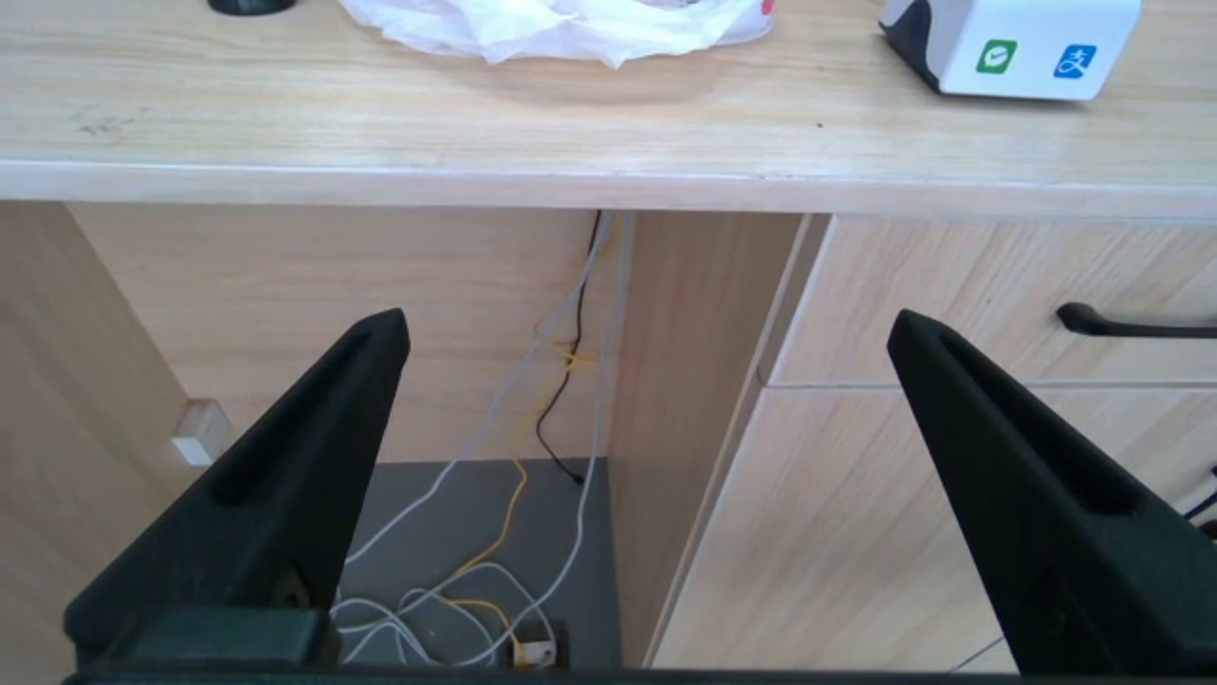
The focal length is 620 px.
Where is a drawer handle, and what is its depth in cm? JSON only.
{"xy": [1079, 316], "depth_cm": 35.9}
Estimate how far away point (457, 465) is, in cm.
122.3
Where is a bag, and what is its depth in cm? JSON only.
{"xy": [615, 31], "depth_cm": 30.8}
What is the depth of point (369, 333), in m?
0.116
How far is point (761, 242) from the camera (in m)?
0.375
